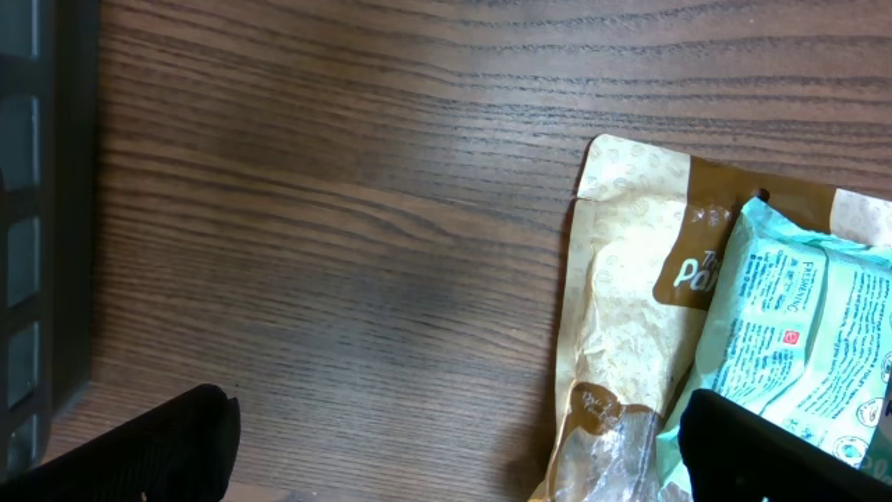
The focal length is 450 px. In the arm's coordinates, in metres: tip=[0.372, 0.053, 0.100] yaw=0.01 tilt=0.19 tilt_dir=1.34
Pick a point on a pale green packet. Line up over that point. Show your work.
Pale green packet: pixel (795, 347)
Spot straight below the gripper: (434, 264)
Gap right in the image ≈ 0.140 m
Gap up in the image ≈ -0.023 m
Image right, in the arm's axes = (cos(yaw), sin(yaw)) = (cos(0.01), sin(0.01)) = (1.000, 0.010)
Image up, in the arm's axes = (-sin(yaw), cos(yaw)) = (-0.010, 1.000)
Move = gap right × image right + gap up × image up = 0.140 × (1.000, 0.010) + (-0.023) × (-0.010, 1.000) = (0.140, -0.022) m
New position = tip + move = (0.372, 0.053) + (0.140, -0.022) = (0.512, 0.031) m
Length of the move = √(0.140² + (-0.022)²) = 0.142 m
Lined up already (within 0.02 m)? 0.142 ≥ 0.02, so no
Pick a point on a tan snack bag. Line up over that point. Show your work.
Tan snack bag: pixel (661, 201)
Spot straight below the gripper: (434, 264)
Gap right in the image ≈ 0.094 m
Gap up in the image ≈ 0.029 m
Image right, in the arm's axes = (cos(yaw), sin(yaw)) = (cos(0.01), sin(0.01)) = (1.000, 0.010)
Image up, in the arm's axes = (-sin(yaw), cos(yaw)) = (-0.010, 1.000)
Move = gap right × image right + gap up × image up = 0.094 × (1.000, 0.010) + 0.029 × (-0.010, 1.000) = (0.094, 0.030) m
New position = tip + move = (0.372, 0.053) + (0.094, 0.030) = (0.466, 0.083) m
Length of the move = √(0.094² + 0.030²) = 0.099 m
Lined up already (within 0.02 m)? 0.099 ≥ 0.02, so no
